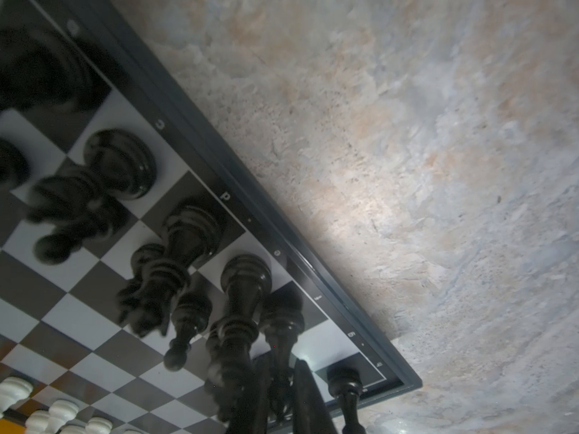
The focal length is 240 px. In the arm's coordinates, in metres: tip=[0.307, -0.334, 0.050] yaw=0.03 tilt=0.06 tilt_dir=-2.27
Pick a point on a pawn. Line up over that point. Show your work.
Pawn: pixel (190, 315)
Spot straight below the gripper: (273, 372)
Error right in the image ≈ -0.036 m
Error up in the image ≈ 0.012 m
Image right, in the arm's axes = (cos(yaw), sin(yaw)) = (cos(0.03), sin(0.03)) = (1.000, 0.030)
Image up, in the arm's axes = (-sin(yaw), cos(yaw)) = (-0.030, 1.000)
Move = error right * image right + error up * image up = -0.036 * (1.000, 0.030) + 0.012 * (-0.030, 1.000) = (-0.036, 0.011) m
Goal = tip + move = (0.307, -0.334) + (-0.036, 0.011) = (0.271, -0.323) m
Length of the move = sqrt((-0.036)^2 + 0.011^2) = 0.038 m
Lined up before moving (within 0.02 m)? 0.038 >= 0.02, so no
